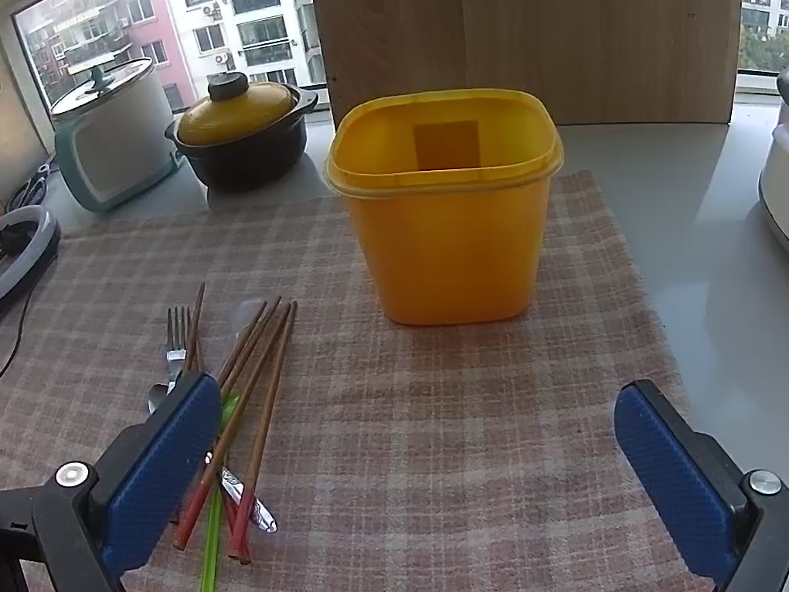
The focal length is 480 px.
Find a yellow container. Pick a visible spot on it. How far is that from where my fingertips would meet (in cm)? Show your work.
Where the fingertips would meet: at (418, 368), depth ≈ 12.9 cm
Yellow container: at (442, 179), depth ≈ 25.6 cm
Forward = object depth − fingertip depth = 25.6 − 12.9 = 12.7 cm
Right of the fingertips ≈ 1.4 cm
Down from the fingertips ≈ -6.8 cm
Total distance = √(forward² + right² + down²) = √(12.7² + 1.4² + (-6.8)²) = 14.5 cm
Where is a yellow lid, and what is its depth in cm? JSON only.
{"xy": [236, 110], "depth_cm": 49.5}
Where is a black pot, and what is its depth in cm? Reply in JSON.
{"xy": [257, 158], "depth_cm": 50.7}
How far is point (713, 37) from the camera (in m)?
0.493
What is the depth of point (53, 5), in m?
0.568
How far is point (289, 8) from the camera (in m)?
0.623
